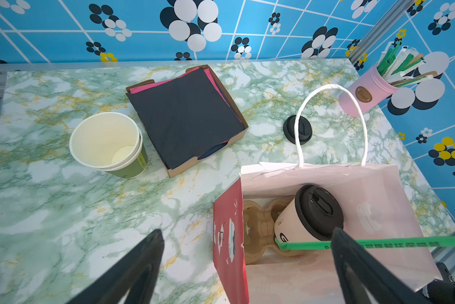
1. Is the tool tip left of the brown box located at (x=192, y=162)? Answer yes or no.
No
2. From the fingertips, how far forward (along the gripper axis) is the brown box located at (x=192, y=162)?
264 mm
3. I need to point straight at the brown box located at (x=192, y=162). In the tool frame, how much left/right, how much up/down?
Left: 116 mm; down: 127 mm
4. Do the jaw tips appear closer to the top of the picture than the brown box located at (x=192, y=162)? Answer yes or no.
No
